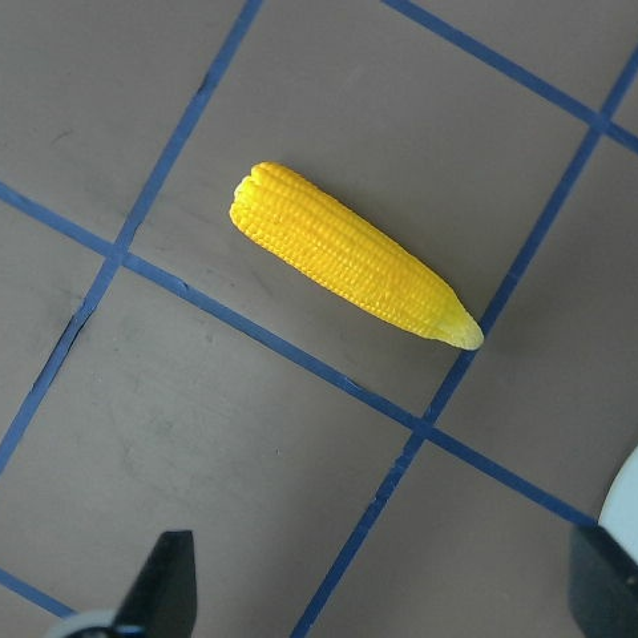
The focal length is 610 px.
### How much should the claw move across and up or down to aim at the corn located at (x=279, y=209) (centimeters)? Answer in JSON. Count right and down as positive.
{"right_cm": -4, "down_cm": -10}

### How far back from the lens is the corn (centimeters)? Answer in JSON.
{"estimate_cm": 37}

